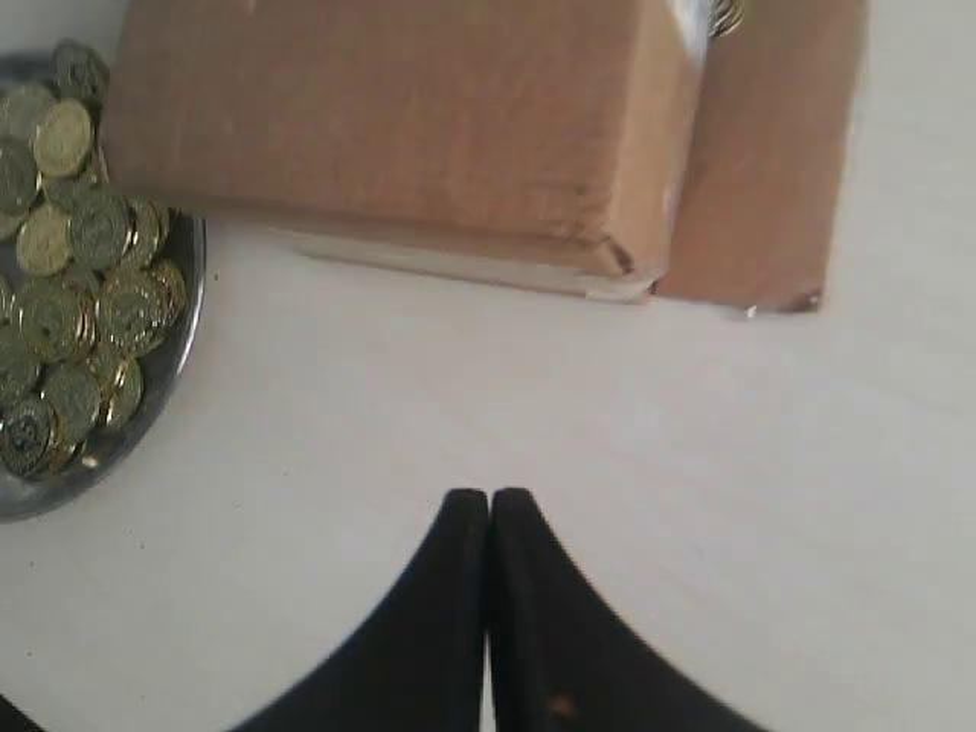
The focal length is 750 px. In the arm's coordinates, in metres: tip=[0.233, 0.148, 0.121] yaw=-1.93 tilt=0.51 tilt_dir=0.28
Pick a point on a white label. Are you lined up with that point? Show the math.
White label: pixel (693, 29)
Where the gripper would land: (603, 453)
Error right in the picture ≈ 0.029 m
Error up in the picture ≈ 0.113 m
Picture right, in the arm's axes = (cos(yaw), sin(yaw)) = (cos(-1.93), sin(-1.93)) = (-0.352, -0.936)
Picture up, in the arm's axes = (-sin(yaw), cos(yaw)) = (0.936, -0.352)
Move = error right · picture right + error up · picture up = 0.029 · (-0.352, -0.936) + 0.113 · (0.936, -0.352) = (0.096, -0.067) m
Target = tip + move = (0.233, 0.148) + (0.096, -0.067) = (0.329, 0.081) m
Distance to move = √(0.096² + (-0.067)²) = 0.117 m
Lined up (within 0.02 m)? 0.117 ≥ 0.02, so no
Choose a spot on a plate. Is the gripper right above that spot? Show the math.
Plate: pixel (25, 499)
Where the gripper would land: (603, 453)
Error right in the picture ≈ -0.226 m
Error up in the picture ≈ -0.026 m
Picture right, in the arm's axes = (cos(yaw), sin(yaw)) = (cos(-1.93), sin(-1.93)) = (-0.352, -0.936)
Picture up, in the arm's axes = (-sin(yaw), cos(yaw)) = (0.936, -0.352)
Move = error right · picture right + error up · picture up = -0.226 · (-0.352, -0.936) + (-0.026) · (0.936, -0.352) = (0.055, 0.221) m
Target = tip + move = (0.233, 0.148) + (0.055, 0.221) = (0.288, 0.369) m
Distance to move = √(0.055² + 0.221²) = 0.228 m
Lined up (within 0.02 m)? 0.228 ≥ 0.02, so no
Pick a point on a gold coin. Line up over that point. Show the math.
Gold coin: pixel (41, 243)
Where the gripper would land: (603, 453)
Error right in the picture ≈ -0.238 m
Error up in the picture ≈ 0.078 m
Picture right, in the arm's axes = (cos(yaw), sin(yaw)) = (cos(-1.93), sin(-1.93)) = (-0.352, -0.936)
Picture up, in the arm's axes = (-sin(yaw), cos(yaw)) = (0.936, -0.352)
Move = error right · picture right + error up · picture up = -0.238 · (-0.352, -0.936) + 0.078 · (0.936, -0.352) = (0.157, 0.195) m
Target = tip + move = (0.233, 0.148) + (0.157, 0.195) = (0.390, 0.343) m
Distance to move = √(0.157² + 0.195²) = 0.250 m
Lined up already (within 0.02 m)? 0.250 ≥ 0.02, so no
